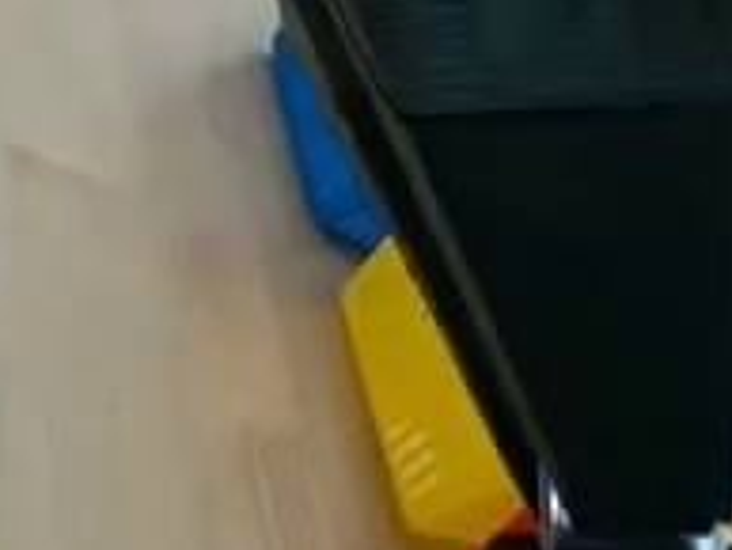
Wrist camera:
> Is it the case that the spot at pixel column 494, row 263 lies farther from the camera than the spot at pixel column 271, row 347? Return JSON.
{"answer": false}
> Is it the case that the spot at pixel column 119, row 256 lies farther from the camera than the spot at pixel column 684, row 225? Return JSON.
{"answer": true}
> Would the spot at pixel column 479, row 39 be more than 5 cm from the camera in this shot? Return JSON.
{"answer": true}
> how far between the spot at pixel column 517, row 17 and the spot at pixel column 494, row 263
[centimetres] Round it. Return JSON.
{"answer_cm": 2}
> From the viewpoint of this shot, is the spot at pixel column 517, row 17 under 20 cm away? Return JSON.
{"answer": true}
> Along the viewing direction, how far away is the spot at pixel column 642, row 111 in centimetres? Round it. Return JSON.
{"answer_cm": 9}
